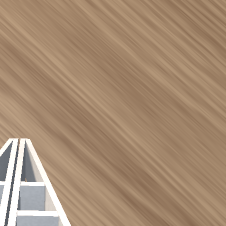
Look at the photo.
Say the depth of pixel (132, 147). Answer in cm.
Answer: 14.5 centimeters
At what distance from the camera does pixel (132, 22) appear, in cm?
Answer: 15.8 centimeters
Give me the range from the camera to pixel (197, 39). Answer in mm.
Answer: 167 millimeters
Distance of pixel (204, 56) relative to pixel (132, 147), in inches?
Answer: 2.4 inches
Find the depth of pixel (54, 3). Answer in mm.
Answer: 147 millimeters
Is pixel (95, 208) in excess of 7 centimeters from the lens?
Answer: yep
